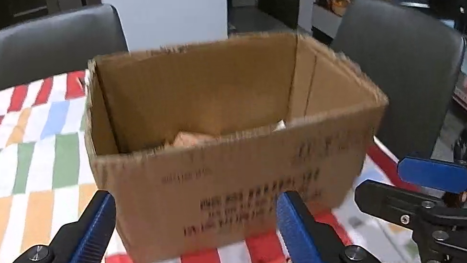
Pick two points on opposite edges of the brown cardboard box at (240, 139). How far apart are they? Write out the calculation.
Physical size ≈ 19.7 cm
Opposite edges: (216, 40), (263, 232)
Size in the image = √((263 − 216)² + (232 − 40)²) = 198 px
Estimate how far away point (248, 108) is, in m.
0.36
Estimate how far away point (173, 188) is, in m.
0.19
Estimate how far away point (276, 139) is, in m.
0.19
